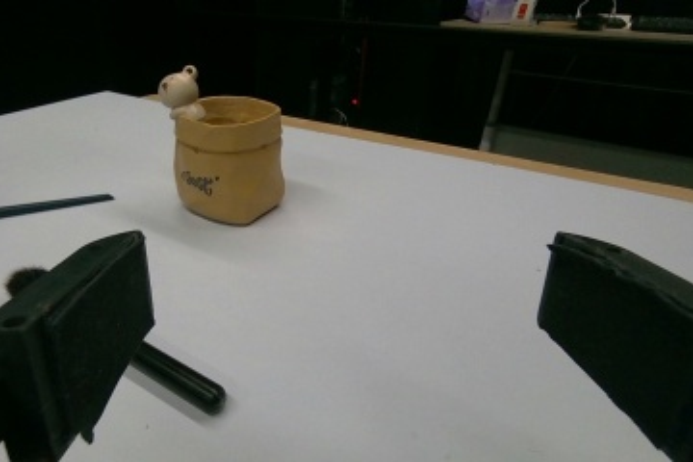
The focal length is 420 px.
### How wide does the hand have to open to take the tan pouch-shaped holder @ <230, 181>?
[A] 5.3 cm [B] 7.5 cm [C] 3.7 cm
B

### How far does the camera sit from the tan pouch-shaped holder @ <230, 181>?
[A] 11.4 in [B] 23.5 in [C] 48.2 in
A

